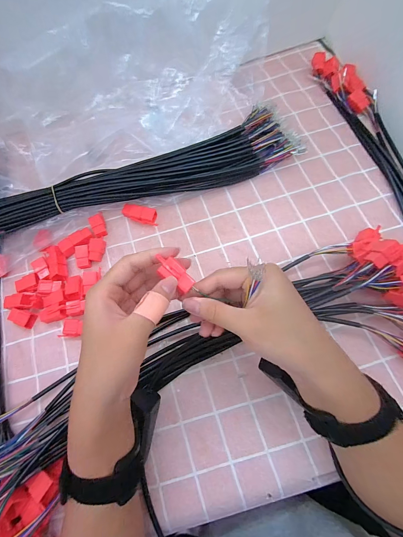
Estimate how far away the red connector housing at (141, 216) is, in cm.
37.9
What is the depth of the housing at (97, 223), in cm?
37.8
